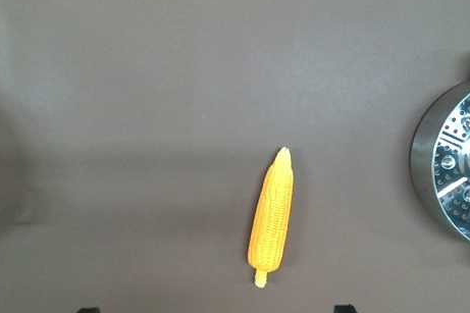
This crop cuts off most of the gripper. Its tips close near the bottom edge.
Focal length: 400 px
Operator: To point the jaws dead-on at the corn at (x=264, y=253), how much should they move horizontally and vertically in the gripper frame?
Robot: right: 4.2 cm, down: 10.9 cm
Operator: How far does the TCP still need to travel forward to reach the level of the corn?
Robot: roughly 39.5 cm
